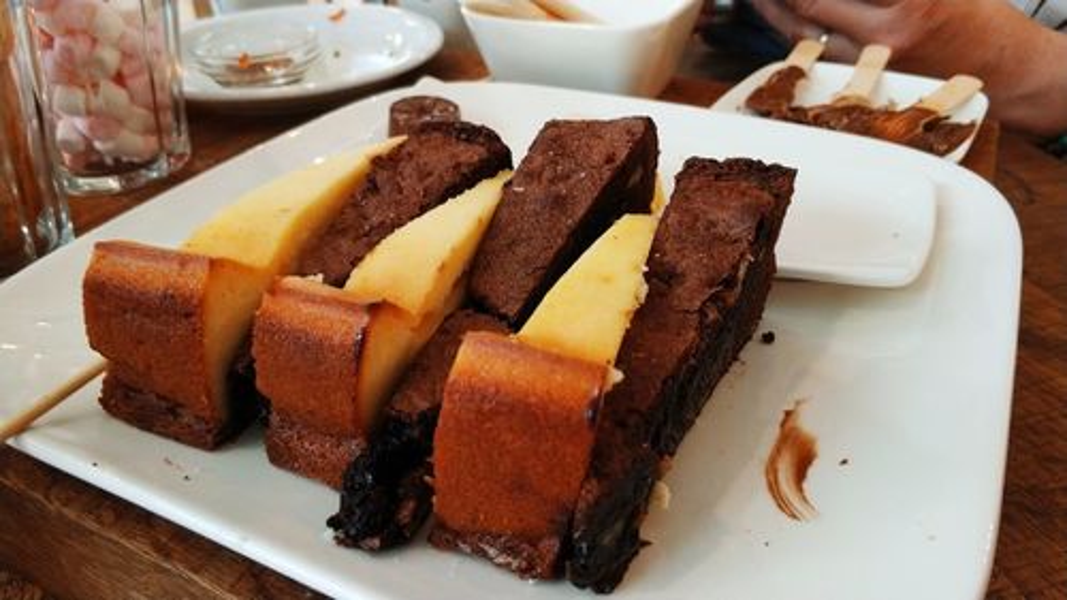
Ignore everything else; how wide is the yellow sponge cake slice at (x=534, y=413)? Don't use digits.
Three centimetres
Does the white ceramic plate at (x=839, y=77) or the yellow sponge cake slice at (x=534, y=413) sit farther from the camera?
The white ceramic plate
